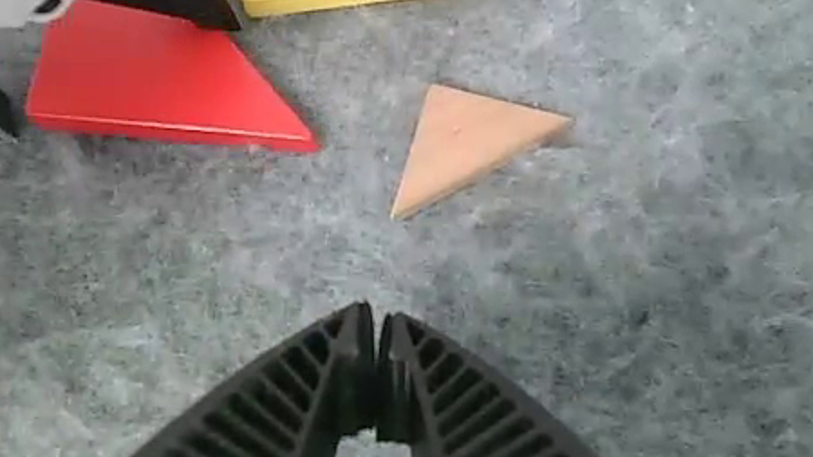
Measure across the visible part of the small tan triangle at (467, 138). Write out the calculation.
Physical span ≈ 2.4 cm
Opposite edges: (441, 85), (485, 174)
Span in the image = √((485 − 441)² + (174 − 85)²) = 99 px
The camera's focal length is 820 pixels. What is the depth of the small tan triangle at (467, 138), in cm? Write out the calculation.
Distance = focal length × physical span / span in the image = 820 × 2.4 / 99 = 19.9 cm
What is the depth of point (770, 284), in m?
0.184
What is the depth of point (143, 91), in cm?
19.5
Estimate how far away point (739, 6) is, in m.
0.206
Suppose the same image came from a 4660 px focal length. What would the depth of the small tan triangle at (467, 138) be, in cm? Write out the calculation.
Distance = focal length × physical span / span in the image = 4660 × 2.4 / 99 = 113.0 cm
